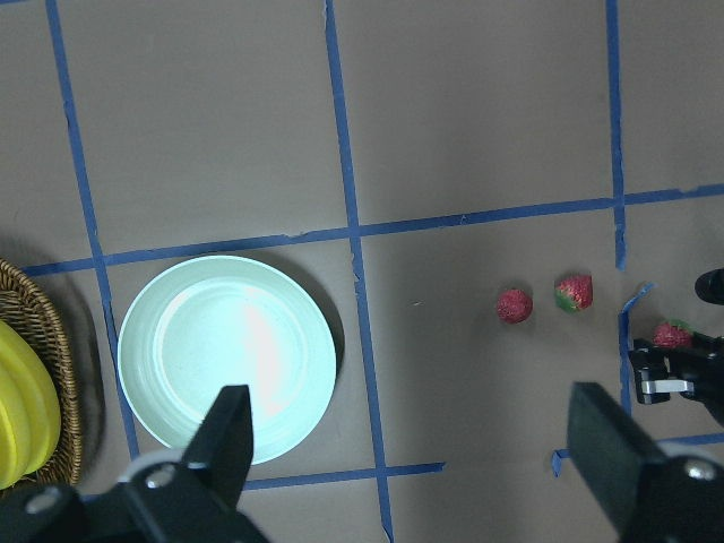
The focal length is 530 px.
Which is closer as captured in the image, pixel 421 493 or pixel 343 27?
pixel 343 27

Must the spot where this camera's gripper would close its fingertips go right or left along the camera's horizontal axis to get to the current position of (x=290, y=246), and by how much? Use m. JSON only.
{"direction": "left", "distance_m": 0.085}

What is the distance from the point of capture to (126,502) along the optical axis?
0.311ft

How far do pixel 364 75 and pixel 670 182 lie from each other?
0.941 feet

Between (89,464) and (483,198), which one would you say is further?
(89,464)

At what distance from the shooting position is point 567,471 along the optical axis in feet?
1.684

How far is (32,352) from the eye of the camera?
0.472 meters

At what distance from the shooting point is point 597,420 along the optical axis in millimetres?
127

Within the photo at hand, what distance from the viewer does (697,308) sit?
48.7 centimetres

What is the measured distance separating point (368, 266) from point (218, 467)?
375 millimetres

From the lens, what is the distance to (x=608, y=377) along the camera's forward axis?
19.61 inches

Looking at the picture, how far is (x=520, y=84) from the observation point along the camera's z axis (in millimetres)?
459

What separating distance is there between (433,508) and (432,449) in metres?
0.062

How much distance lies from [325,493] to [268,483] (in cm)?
5.7

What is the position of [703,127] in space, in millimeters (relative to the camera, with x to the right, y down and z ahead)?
(291, -125, 462)

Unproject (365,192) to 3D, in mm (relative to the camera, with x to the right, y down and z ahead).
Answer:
(-5, -69, 475)

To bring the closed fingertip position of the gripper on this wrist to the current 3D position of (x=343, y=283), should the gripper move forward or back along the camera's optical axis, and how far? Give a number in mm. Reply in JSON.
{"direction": "forward", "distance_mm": 329}

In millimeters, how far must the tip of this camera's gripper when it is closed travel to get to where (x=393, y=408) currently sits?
360

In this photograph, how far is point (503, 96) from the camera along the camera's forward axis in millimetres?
460

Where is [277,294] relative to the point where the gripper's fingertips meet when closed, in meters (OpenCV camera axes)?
(-0.096, -0.016, 0.322)

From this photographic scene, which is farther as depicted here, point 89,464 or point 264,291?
point 89,464

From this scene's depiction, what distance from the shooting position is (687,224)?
0.475 meters

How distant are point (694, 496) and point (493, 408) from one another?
0.426 metres

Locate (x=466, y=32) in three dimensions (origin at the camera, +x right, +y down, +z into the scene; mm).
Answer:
(82, -203, 453)

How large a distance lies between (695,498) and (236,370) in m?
0.446
